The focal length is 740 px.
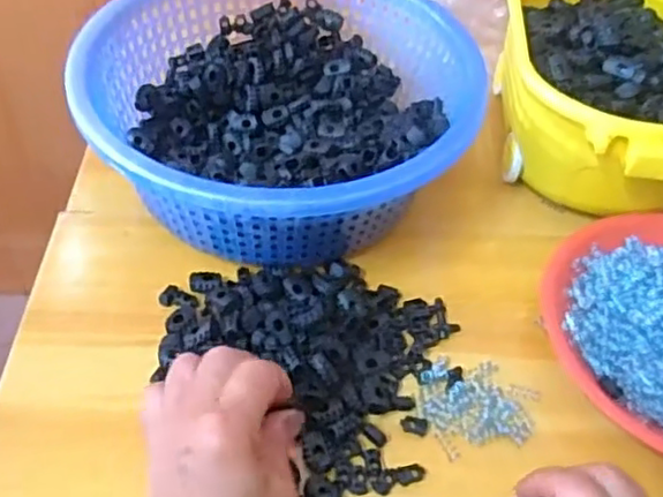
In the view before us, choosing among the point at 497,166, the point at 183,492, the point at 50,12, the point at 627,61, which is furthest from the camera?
the point at 50,12

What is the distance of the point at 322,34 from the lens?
61.4cm

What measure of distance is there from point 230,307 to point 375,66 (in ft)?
0.826

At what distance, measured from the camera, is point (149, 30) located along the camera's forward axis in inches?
22.42

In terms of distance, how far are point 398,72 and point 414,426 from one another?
0.294 metres

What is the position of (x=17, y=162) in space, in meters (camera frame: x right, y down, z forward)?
(-0.387, -0.107, 0.901)

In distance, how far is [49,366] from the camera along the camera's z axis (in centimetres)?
45.9

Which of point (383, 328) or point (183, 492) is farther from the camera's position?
point (383, 328)

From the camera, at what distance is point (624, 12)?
0.604 m

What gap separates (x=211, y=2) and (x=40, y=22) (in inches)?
10.72

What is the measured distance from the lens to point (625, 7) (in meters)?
0.613

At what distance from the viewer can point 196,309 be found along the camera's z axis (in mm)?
481

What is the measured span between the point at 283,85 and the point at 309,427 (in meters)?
0.290

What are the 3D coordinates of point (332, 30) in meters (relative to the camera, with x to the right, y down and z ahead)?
(0.000, -0.180, 0.615)

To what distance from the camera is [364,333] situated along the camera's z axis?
0.468 metres

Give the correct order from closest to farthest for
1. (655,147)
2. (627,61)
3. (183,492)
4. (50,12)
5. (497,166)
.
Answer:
(183,492) < (655,147) < (627,61) < (497,166) < (50,12)

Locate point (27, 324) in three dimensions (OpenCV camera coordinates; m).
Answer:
(-0.197, 0.049, 0.473)

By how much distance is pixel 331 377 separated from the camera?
17.33 inches

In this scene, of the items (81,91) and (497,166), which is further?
(497,166)

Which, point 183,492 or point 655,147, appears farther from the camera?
point 655,147

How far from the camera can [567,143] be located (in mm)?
514

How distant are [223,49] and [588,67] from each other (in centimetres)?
28.3

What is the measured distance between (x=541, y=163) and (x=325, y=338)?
0.702 ft
